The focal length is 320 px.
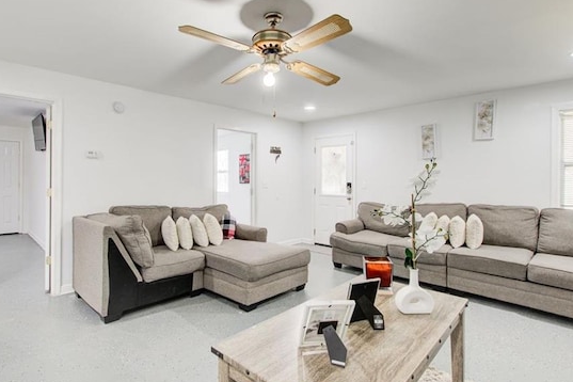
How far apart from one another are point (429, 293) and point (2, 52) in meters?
3.90

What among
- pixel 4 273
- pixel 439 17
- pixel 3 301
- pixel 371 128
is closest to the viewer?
pixel 439 17

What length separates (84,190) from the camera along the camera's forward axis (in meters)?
3.42

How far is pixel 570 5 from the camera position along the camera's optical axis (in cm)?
213

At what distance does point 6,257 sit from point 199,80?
4.21 meters

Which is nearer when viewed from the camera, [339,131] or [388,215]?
[388,215]

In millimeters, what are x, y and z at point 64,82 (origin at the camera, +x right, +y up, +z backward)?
(-2390, 1165, -3242)

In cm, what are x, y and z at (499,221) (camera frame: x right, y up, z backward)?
(247, -35, -388)

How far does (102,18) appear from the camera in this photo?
2125 mm

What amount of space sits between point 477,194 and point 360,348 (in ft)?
12.4

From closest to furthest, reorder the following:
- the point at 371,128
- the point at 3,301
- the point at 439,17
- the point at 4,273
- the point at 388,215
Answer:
the point at 388,215 < the point at 439,17 < the point at 3,301 < the point at 4,273 < the point at 371,128

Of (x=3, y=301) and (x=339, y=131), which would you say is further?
(x=339, y=131)

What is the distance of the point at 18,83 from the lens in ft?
9.66

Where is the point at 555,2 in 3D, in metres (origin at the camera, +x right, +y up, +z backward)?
(1.70, 1.20, -2.08)

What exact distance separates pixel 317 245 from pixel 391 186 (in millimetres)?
1804

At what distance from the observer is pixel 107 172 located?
3.59 metres

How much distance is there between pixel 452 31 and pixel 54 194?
400 cm

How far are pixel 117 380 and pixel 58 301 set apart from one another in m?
1.71

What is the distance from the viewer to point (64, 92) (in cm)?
325

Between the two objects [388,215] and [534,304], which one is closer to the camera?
[388,215]

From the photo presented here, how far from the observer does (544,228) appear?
363cm

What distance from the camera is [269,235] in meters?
5.64

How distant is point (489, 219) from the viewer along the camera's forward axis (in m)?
3.94
